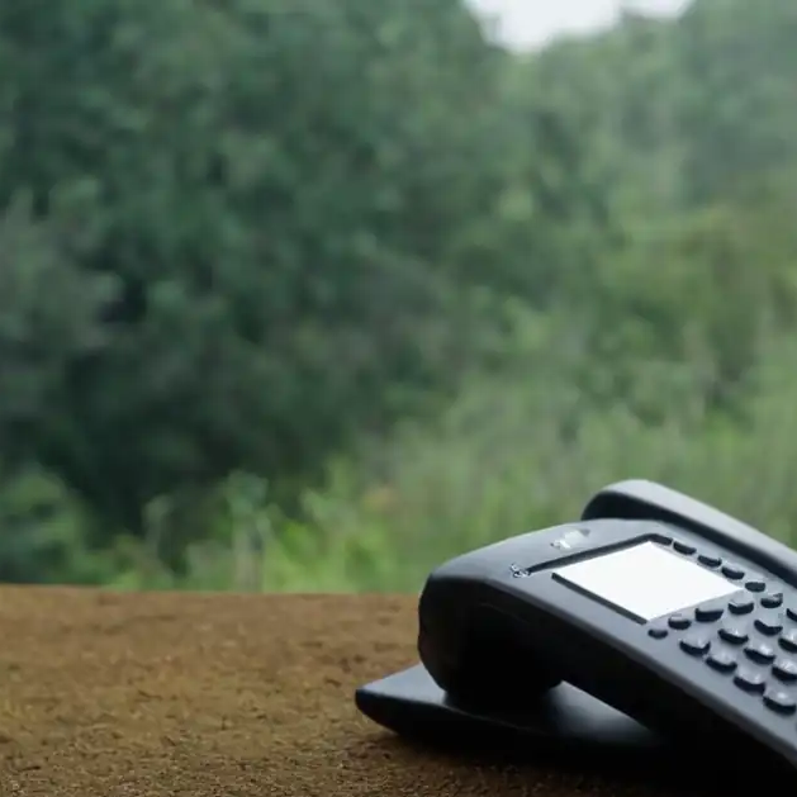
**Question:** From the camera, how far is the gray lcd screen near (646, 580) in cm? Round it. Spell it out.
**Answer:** Eighty-five centimetres.

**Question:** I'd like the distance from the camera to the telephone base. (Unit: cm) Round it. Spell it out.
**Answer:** Eighty-five centimetres.

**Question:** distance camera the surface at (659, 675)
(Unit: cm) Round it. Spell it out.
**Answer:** Seventy-nine centimetres.

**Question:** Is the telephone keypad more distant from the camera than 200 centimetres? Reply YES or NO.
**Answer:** NO.

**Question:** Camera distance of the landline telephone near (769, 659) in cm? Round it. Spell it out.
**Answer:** Eighty-one centimetres.

